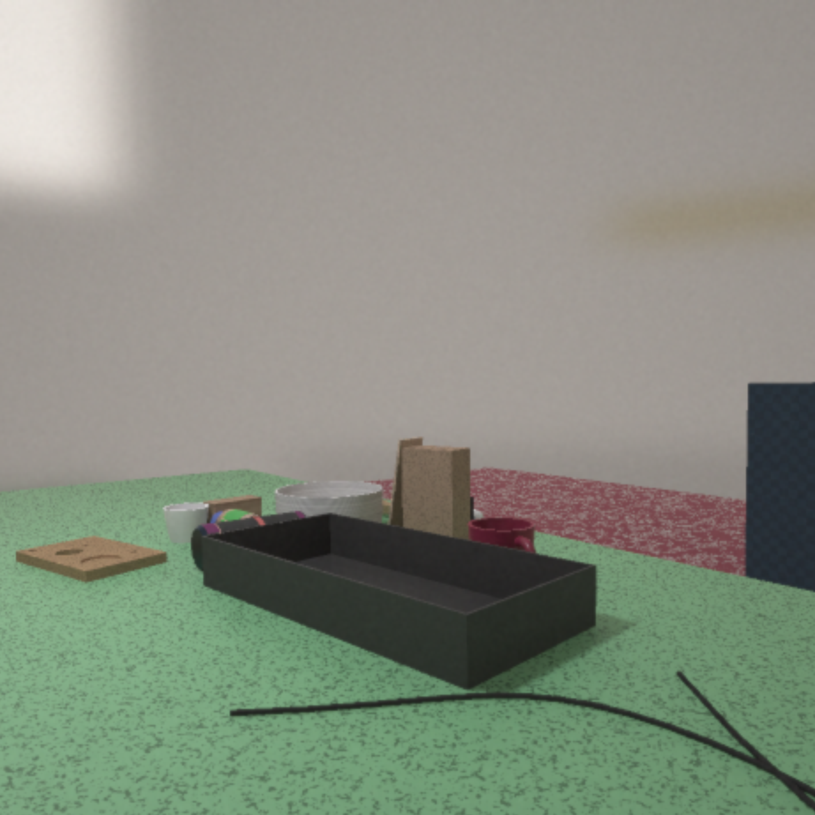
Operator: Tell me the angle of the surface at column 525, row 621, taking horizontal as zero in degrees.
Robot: 90
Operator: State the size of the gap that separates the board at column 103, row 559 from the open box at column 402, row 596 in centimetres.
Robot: 12
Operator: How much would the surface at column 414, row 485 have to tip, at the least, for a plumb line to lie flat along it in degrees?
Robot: 0
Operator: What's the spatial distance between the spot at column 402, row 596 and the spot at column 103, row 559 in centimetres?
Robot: 46
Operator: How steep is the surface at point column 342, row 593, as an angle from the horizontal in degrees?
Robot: 90
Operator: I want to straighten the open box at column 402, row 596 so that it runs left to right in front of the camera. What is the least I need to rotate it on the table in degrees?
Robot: 45
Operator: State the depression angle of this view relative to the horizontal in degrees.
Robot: 2
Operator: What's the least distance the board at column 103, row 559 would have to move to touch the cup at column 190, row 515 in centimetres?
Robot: 6
